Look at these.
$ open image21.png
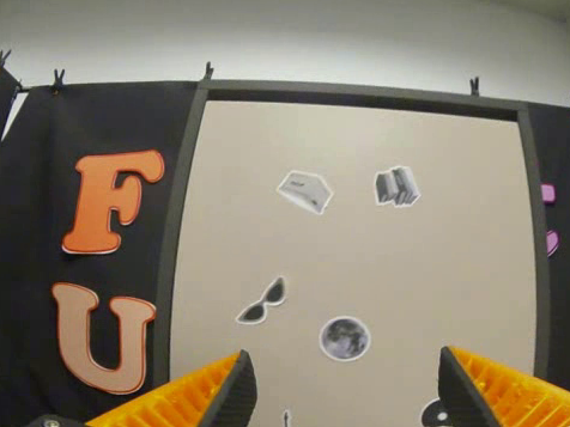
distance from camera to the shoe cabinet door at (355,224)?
36.9 cm.
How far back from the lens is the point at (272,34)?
151.7 cm.
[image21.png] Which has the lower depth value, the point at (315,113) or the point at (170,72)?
The point at (315,113).
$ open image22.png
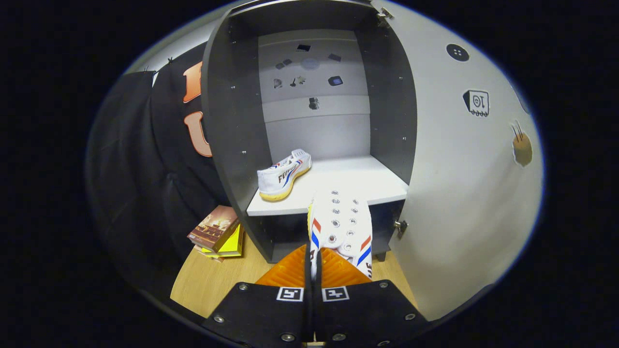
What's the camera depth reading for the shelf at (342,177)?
37.9 cm.
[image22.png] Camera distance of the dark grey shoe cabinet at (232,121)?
24.5 cm.
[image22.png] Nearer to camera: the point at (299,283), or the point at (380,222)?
The point at (299,283).
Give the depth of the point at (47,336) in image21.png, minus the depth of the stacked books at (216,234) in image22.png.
39.8 cm.
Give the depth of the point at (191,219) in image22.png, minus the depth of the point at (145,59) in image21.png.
-76.9 cm.
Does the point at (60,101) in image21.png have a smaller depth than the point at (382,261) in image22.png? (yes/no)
No.
